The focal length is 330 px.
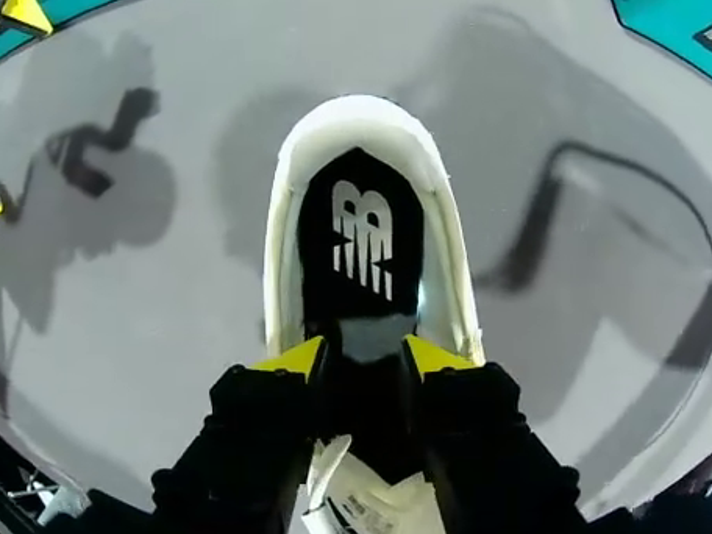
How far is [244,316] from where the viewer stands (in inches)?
8.37

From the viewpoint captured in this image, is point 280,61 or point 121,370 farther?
point 121,370

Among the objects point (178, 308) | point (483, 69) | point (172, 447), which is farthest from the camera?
point (172, 447)

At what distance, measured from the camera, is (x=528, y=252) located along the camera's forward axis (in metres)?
0.204

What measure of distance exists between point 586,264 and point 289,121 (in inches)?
9.26

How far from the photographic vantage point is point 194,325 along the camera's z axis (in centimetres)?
21.5

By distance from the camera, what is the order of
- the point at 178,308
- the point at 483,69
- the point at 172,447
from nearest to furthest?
the point at 483,69
the point at 178,308
the point at 172,447

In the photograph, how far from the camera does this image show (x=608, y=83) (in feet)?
0.600

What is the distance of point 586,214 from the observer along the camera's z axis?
0.200 meters

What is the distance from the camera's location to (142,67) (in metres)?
0.186

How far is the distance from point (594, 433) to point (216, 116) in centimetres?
41.9

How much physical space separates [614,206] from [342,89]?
0.224 m

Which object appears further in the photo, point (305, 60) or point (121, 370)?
point (121, 370)

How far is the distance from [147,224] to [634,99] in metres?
0.411

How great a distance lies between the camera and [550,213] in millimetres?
200

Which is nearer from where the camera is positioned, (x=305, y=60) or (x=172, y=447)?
(x=305, y=60)

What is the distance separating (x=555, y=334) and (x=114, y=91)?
0.396 meters

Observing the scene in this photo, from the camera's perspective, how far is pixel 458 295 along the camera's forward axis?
4.56 inches

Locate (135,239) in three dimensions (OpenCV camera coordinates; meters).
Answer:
(-0.164, -0.014, 0.206)

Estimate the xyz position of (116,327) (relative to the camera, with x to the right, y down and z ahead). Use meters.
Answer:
(-0.195, 0.057, 0.217)

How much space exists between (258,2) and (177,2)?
0.079 metres

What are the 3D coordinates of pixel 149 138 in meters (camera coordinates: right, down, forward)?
(-0.153, -0.088, 0.195)

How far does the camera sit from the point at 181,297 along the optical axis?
21.2 centimetres
